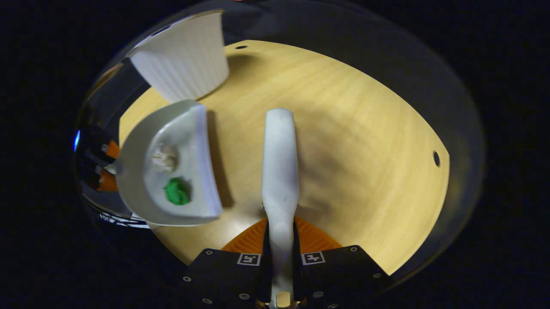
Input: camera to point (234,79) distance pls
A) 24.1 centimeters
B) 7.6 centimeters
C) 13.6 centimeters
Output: A) 24.1 centimeters
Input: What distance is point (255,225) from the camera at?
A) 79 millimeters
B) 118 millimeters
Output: B) 118 millimeters
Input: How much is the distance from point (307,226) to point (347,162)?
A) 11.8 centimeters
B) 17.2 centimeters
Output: A) 11.8 centimeters
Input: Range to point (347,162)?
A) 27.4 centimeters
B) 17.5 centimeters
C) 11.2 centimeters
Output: B) 17.5 centimeters
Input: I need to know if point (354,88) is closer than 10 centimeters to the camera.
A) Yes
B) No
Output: B) No
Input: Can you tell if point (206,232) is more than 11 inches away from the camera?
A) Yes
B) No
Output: B) No
